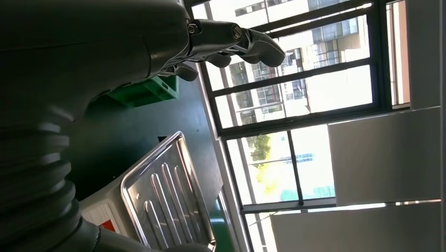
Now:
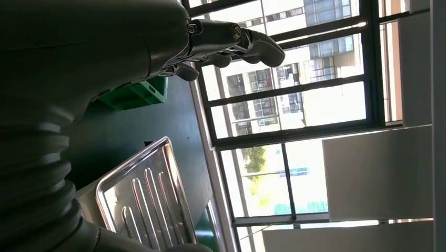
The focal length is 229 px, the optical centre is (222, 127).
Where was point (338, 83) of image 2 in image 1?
[343, 68]
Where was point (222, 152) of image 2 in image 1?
[228, 141]
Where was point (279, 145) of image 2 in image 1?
[284, 132]
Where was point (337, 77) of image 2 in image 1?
[342, 62]
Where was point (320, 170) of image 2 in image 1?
[326, 156]
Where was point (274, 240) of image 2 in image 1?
[283, 224]
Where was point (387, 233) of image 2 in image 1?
[394, 215]
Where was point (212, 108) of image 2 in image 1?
[216, 98]
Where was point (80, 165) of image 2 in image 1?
[98, 162]
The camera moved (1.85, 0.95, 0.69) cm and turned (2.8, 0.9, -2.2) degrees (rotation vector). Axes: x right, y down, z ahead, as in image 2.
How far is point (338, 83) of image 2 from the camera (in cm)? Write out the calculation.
Same point in image 1: (343, 68)
Lens distortion: small
Corrected for the turn = (343, 68) rotated by (-2.8, -0.9, 2.2) degrees = (339, 85)
Shift in y = 85 - 83 = 2 px, too small to triangulate
Estimated depth ~ 212.3 cm
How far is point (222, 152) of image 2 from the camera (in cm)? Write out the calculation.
Same point in image 1: (228, 141)
Lens distortion: small
Corrected for the turn = (228, 141) rotated by (-2.8, -0.9, 2.2) degrees = (224, 152)
Shift in x = 224 - 222 = 2 px, too small to triangulate
Estimated depth ~ 259.4 cm
